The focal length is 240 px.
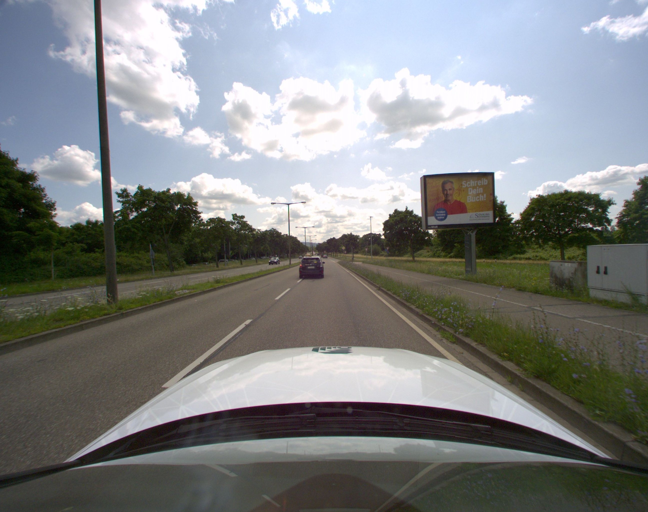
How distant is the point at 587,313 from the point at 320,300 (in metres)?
6.59

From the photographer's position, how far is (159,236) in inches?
1136

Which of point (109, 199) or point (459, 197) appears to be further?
point (459, 197)

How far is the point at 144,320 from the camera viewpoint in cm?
597

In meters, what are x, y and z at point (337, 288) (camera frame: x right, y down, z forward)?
(0.41, 1.58, 11.46)

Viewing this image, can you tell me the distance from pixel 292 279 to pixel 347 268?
13.9m

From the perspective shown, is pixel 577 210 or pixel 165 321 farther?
pixel 577 210

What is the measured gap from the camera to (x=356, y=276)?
18190 millimetres

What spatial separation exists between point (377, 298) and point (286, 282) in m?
7.26

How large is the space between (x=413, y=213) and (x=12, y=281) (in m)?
51.5

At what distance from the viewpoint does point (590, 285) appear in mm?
6214

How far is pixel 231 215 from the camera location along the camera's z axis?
173 ft

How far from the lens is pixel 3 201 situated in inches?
704

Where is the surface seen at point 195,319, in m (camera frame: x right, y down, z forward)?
(-3.36, 1.60, 6.12)

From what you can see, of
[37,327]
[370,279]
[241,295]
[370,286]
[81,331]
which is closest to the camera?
[37,327]

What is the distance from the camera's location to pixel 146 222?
1049 inches

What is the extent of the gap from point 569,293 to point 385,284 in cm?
568

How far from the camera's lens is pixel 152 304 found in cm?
729

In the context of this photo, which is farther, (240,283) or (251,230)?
(251,230)

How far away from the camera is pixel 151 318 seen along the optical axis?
6.20 m

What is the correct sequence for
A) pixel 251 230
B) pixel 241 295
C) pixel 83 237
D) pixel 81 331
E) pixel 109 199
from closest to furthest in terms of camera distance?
pixel 81 331
pixel 109 199
pixel 241 295
pixel 83 237
pixel 251 230

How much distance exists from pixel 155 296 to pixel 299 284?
6845mm

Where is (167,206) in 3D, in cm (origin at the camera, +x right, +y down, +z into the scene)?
(-1770, -521, 2657)
